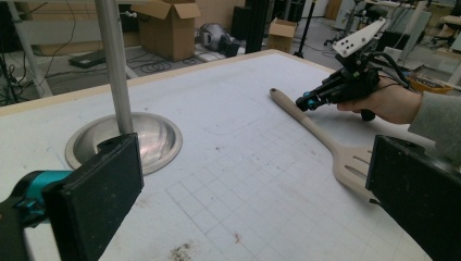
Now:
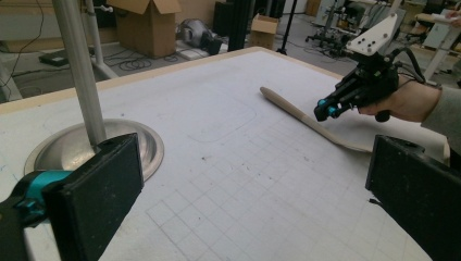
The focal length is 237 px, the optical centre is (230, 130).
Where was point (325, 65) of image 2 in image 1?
hidden
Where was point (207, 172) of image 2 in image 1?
[220, 160]
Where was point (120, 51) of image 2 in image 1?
[141, 54]
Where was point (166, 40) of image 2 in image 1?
[186, 44]
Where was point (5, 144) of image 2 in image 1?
[50, 130]
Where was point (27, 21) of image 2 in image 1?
[61, 26]
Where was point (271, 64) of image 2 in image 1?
[285, 66]
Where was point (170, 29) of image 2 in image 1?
[189, 34]
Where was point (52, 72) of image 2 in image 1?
[80, 73]
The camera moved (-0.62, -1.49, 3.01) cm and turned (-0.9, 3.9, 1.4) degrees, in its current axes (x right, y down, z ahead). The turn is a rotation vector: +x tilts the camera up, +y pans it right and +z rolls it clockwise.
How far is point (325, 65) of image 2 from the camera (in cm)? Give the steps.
Match in image 1: hidden, so can't triangulate
Estimated depth ≈ 280.9 cm
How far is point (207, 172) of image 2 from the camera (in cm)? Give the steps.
Match in image 1: (220, 160)
Lens distortion: small
Without the rotation = (220, 160) rotated by (0.9, -3.9, -1.4) degrees = (204, 157)
Parallax in y = 157 - 172 = -15 px
Pixels from centre = 157 - 130 = 27 px
Depth = (focal length × move down - pixels from centre × move ahead) / parallax = (237 × (-1.49) - 27 × 3.01) / (-15) = (-353.13 - 81.27) / (-15) = -434.4 / (-15) = 29.0 cm
